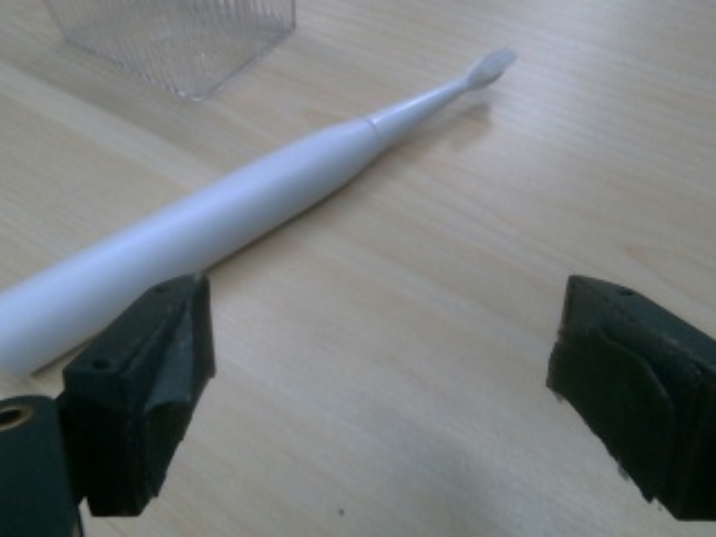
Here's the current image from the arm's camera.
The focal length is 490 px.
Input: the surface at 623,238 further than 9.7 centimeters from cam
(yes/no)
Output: Yes
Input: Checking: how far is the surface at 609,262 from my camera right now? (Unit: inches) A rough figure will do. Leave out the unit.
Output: 7
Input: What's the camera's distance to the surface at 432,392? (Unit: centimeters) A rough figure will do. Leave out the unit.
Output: 15
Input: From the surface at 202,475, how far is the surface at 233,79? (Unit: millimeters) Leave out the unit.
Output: 180
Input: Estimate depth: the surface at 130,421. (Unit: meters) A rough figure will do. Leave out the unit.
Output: 0.06
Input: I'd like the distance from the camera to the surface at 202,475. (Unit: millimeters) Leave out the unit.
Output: 137
